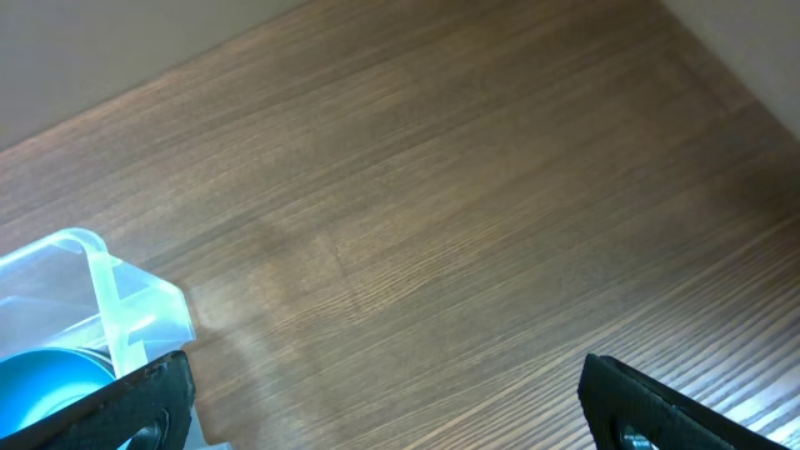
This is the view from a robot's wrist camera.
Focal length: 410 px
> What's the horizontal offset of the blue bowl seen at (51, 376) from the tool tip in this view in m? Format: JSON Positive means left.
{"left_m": 0.301}
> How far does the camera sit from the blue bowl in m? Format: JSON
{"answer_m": 0.349}
